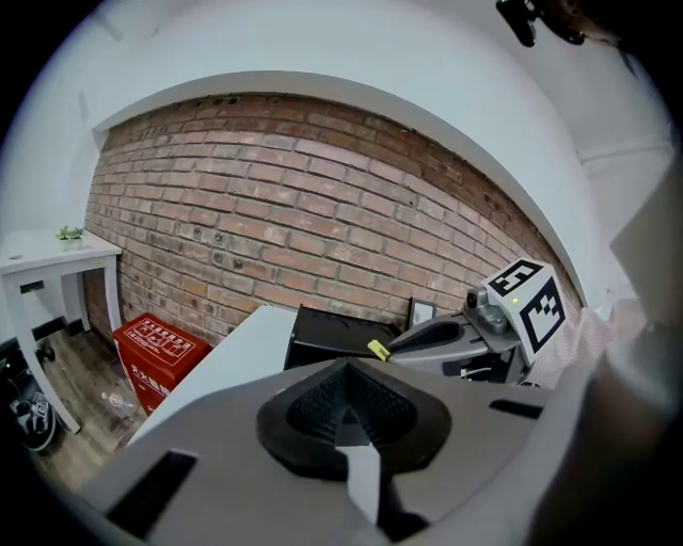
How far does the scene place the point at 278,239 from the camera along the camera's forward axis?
44.9cm

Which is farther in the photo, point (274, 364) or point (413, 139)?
point (413, 139)

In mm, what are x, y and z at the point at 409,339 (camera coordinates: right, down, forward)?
(82, 81, 183)

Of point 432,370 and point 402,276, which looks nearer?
point 432,370

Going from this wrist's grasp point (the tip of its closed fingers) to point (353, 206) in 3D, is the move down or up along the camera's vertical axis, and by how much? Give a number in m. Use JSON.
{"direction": "up", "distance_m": 0.258}

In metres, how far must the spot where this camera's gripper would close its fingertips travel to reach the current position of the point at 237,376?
0.220

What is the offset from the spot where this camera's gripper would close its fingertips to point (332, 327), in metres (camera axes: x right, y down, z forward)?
(-0.029, 0.052, 0.197)

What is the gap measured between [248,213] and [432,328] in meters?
0.533

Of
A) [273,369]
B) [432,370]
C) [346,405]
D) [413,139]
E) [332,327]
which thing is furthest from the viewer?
[413,139]

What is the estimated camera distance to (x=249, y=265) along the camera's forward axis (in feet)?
1.475

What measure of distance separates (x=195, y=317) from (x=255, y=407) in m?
0.643

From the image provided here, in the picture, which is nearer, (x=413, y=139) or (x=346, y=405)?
(x=346, y=405)

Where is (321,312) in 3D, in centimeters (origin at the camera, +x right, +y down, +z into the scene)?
(-4.9, 8.9, 36.1)

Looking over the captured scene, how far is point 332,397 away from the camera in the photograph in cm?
8.3

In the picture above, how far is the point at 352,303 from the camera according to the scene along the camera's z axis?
19.72 inches

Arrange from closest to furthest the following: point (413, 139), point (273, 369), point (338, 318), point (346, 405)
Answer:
point (346, 405) → point (273, 369) → point (338, 318) → point (413, 139)

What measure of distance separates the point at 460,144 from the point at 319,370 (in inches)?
26.78

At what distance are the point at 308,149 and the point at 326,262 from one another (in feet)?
1.177

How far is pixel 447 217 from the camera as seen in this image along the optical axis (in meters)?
0.492

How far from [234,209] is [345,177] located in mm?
354

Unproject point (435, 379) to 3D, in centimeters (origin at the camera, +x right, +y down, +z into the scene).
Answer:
(5.2, 5.8, 7.3)

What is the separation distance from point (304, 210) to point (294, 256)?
13.9 cm

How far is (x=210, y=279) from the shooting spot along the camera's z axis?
44.0 cm

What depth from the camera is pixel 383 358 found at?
6.39 inches

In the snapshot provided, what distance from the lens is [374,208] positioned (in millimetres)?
465

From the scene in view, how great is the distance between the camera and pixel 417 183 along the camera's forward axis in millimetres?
465

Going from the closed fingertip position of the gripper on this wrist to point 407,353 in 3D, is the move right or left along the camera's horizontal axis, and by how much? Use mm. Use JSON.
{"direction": "right", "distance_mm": 59}
